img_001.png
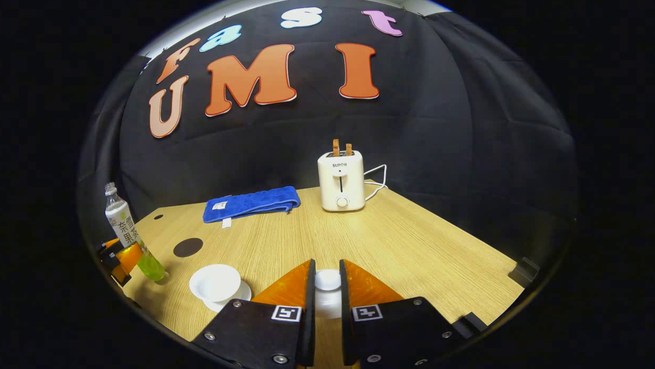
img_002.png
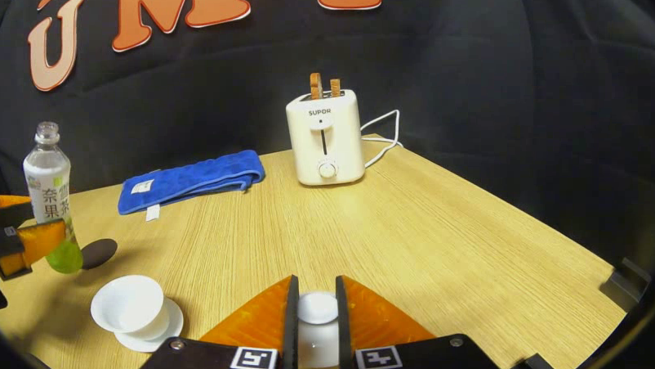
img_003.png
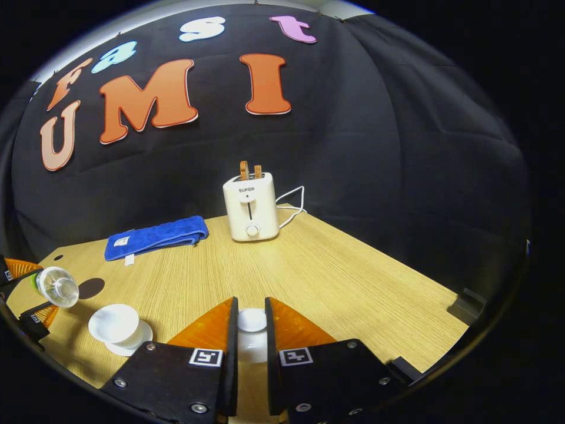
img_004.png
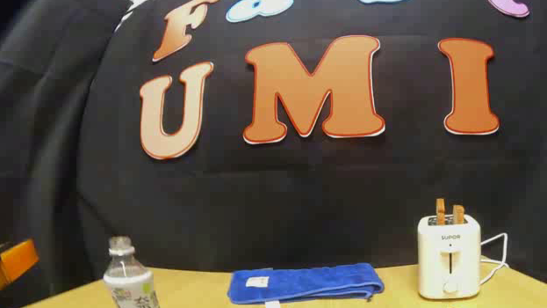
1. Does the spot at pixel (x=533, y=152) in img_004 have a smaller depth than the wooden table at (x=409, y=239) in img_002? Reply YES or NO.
NO
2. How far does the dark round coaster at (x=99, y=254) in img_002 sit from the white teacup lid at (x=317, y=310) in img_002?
436 millimetres
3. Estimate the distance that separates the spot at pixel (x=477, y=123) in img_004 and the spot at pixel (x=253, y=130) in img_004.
641 millimetres
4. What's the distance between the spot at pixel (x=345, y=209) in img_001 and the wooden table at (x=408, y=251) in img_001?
252 millimetres
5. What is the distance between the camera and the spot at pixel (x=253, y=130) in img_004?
789 millimetres
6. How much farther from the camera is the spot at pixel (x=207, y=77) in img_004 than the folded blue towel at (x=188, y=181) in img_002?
313 millimetres
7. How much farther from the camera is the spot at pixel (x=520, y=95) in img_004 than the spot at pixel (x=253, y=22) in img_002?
95 millimetres
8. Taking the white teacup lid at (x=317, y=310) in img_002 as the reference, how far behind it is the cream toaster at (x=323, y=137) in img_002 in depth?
343 millimetres
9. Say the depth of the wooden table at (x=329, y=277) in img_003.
323 millimetres
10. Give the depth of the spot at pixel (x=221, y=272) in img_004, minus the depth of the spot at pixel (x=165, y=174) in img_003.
219 millimetres
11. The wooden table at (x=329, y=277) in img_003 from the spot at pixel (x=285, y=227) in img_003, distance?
302 millimetres
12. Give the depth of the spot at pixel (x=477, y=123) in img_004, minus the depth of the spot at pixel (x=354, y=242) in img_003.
206 millimetres
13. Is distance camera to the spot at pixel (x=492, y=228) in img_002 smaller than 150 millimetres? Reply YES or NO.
NO
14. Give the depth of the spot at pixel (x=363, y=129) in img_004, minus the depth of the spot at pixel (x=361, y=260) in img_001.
447 millimetres
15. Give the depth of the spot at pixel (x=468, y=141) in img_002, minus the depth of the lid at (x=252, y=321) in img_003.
623 millimetres
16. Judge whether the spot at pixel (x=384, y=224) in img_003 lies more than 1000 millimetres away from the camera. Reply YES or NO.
NO
